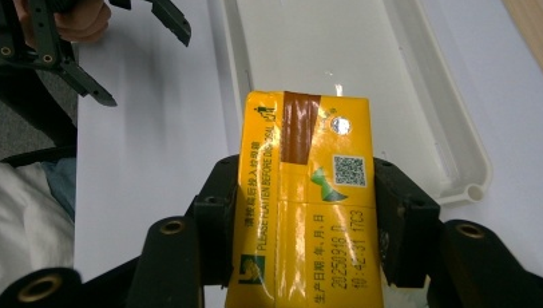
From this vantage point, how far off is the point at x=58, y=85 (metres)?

Roughly 1.056 metres.

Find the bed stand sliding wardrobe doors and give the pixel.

I'd need a view that shows the bed stand sliding wardrobe doors, and this one doesn't.

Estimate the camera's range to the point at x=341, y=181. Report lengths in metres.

Its depth is about 0.085 metres.

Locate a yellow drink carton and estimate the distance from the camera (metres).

x=309, y=201, 0.083 metres

